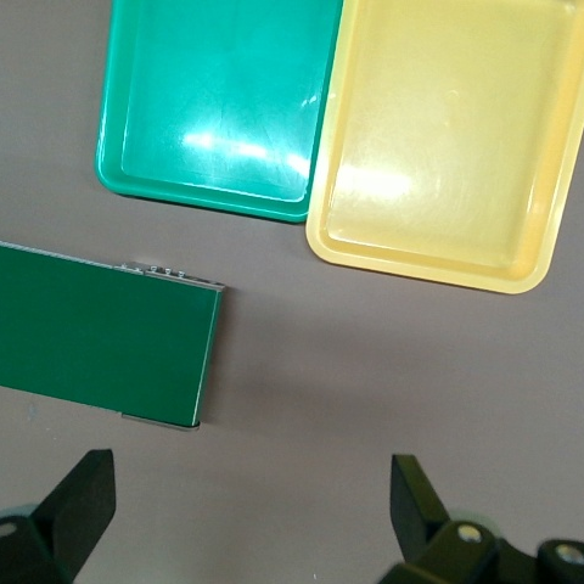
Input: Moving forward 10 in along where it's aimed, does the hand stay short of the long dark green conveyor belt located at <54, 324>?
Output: Yep
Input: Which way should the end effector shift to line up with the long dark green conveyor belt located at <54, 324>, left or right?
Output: Left, that's it.
